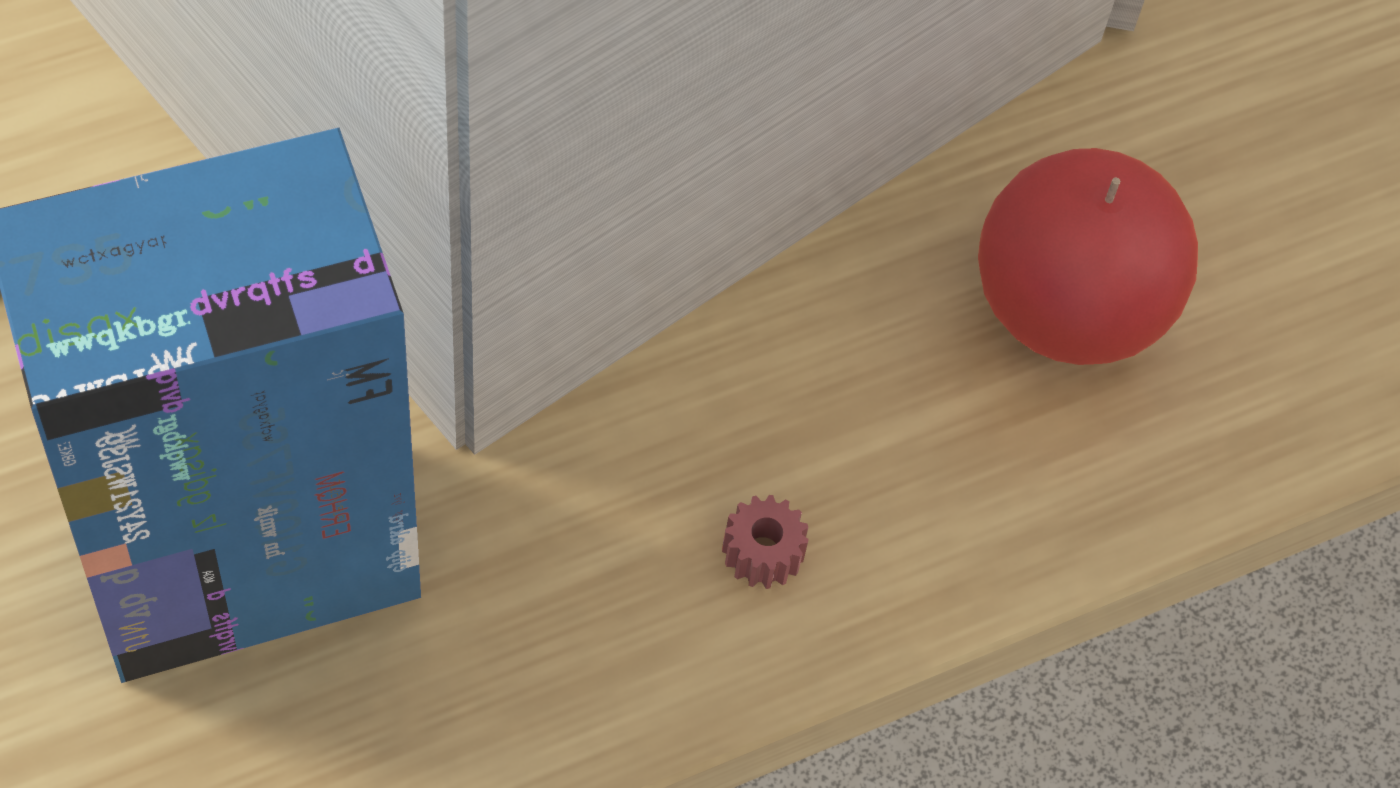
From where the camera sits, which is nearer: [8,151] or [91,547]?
[91,547]

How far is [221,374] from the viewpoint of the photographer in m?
0.597

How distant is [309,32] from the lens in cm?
66.7

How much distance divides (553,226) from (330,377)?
10.1 centimetres

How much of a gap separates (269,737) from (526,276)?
0.154 m

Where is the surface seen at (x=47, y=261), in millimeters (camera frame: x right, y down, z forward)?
(-160, -32, 601)

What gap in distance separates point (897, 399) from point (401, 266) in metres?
0.173

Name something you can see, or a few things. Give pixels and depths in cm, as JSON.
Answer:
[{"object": "box", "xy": [219, 397], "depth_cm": 60.6}]

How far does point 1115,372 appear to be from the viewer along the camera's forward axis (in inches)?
31.51

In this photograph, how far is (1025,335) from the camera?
774mm

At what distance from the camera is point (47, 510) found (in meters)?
0.748

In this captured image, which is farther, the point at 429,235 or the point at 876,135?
the point at 876,135

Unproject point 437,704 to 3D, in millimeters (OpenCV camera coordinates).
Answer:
(-77, 92, 726)

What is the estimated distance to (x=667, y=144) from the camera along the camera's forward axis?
70.1 cm

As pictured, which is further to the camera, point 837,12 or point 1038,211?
point 1038,211

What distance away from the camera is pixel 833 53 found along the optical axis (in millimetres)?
731

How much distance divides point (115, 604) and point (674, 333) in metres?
0.208

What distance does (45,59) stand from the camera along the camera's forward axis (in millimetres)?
833
